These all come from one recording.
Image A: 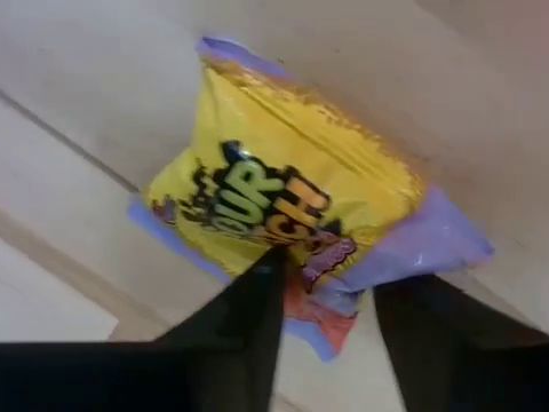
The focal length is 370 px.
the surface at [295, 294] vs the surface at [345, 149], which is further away I think the surface at [295, 294].
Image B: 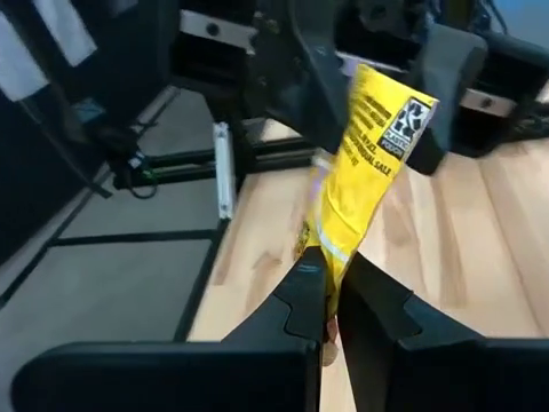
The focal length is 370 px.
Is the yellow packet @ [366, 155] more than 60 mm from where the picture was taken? yep
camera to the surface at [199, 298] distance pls It's about 489 mm away.
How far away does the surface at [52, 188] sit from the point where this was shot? I'd say 2283 mm.
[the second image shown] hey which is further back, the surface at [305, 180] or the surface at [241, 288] The surface at [305, 180] sits farther back.
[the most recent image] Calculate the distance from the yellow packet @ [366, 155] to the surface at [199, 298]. roughly 437 mm
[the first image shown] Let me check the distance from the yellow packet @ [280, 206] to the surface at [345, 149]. Best guess: 18 mm.
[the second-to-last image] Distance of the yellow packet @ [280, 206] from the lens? Estimated at 79 mm.
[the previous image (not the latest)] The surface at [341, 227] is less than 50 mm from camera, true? nope
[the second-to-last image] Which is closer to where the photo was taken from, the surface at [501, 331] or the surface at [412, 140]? The surface at [501, 331] is closer to the camera.
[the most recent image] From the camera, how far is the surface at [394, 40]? Depth: 173 mm.
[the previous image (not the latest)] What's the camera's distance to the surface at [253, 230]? I'd estimate 86 mm.
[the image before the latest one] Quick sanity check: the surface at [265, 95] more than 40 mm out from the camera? yep
